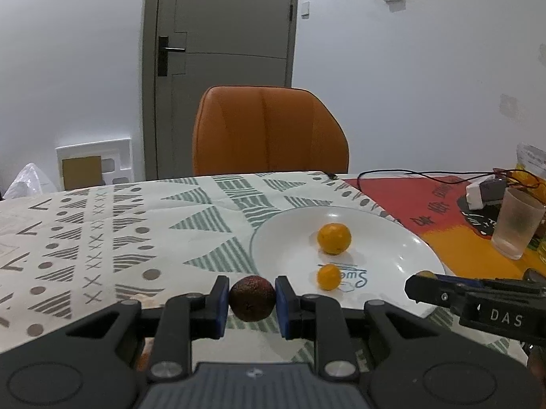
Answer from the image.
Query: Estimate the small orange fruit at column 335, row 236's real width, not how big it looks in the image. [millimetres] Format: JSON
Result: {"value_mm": 39}
